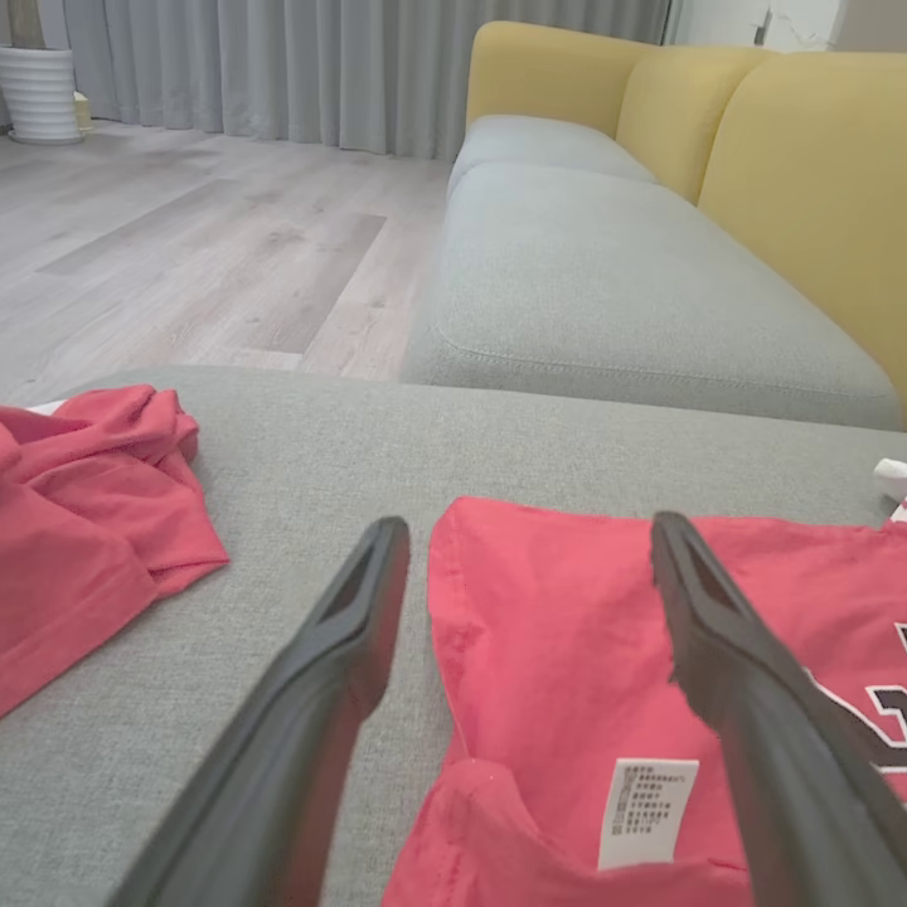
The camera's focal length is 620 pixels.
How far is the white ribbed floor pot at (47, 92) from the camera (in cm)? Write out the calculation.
Real size: about 28.7 cm
Edges: (4, 97), (74, 89)
Size in pixels = sqrt((74 - 4)^2 + (97 - 89)^2) = 70 px
Depth = focal length * real size / size in pixels = 620 * 28.7 / 70 = 254.2 cm
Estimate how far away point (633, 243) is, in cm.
91.5
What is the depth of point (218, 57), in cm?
315.6
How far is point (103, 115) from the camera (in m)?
3.262
